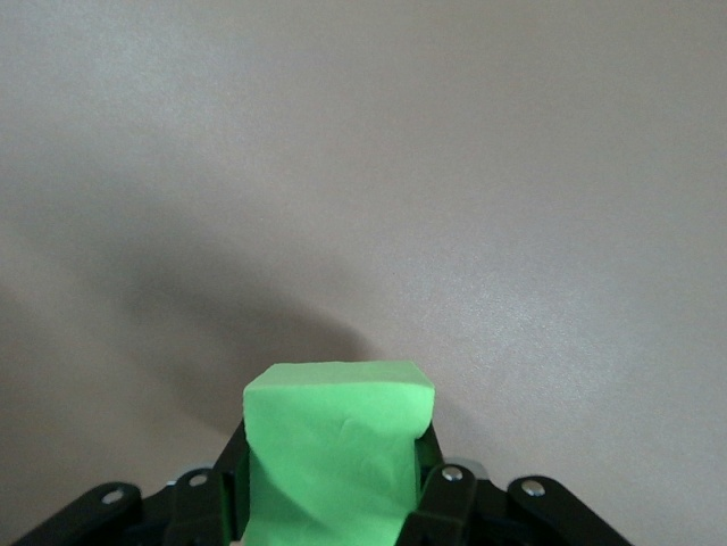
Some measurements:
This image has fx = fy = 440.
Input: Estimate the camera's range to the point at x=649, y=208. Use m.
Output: 0.241 m
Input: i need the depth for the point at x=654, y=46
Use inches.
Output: 9.5 in
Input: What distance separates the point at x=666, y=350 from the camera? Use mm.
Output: 238 mm
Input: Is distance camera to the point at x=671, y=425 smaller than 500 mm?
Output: yes
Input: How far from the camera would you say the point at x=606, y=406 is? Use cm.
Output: 23.7 cm
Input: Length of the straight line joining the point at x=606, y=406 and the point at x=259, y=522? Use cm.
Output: 19.5 cm
